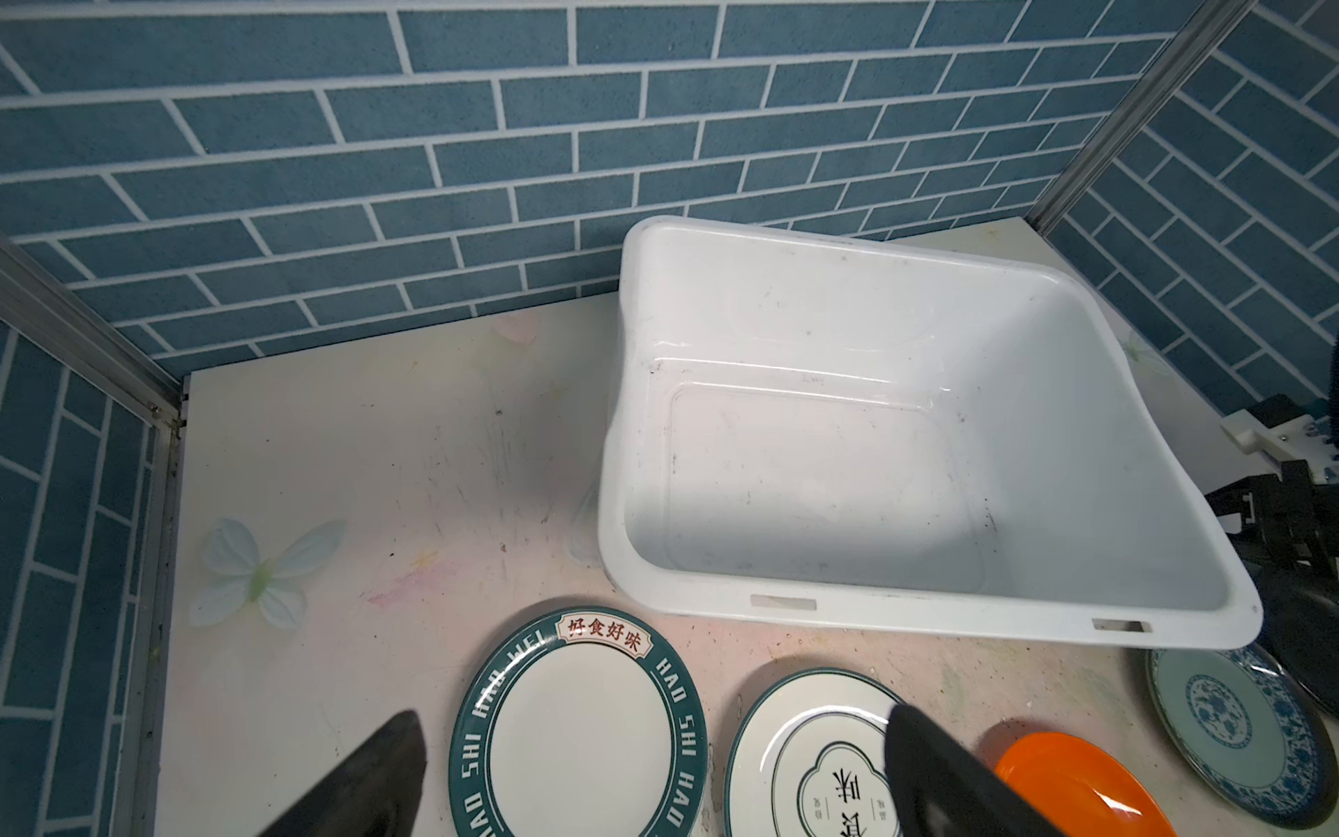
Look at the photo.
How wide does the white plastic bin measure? About 414 mm, judging by the image.
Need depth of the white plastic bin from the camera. Maybe 497 mm.
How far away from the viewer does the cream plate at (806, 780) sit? Approximately 351 mm.
